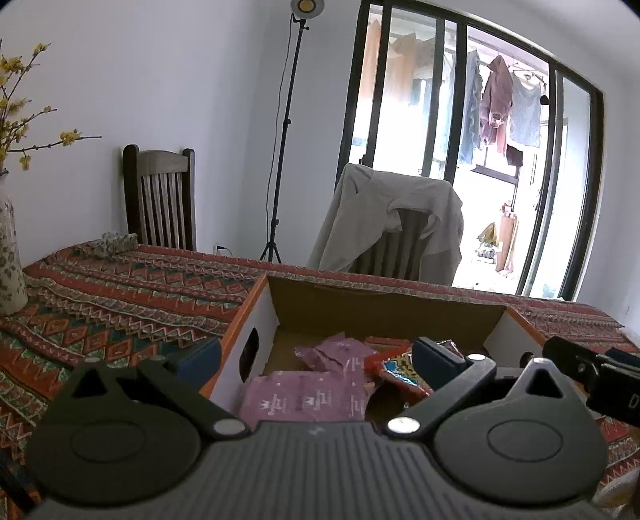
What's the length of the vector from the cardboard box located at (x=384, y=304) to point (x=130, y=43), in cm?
Somewhere around 84.5 centimeters.
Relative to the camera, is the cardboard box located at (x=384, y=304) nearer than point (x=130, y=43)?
yes
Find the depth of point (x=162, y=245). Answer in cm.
About 85.9 centimeters from the camera.
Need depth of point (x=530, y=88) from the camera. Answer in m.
I'd say 2.105 meters.
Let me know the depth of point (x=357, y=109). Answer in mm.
About 1759 millimeters.
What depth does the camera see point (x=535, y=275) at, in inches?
Around 80.2 inches.
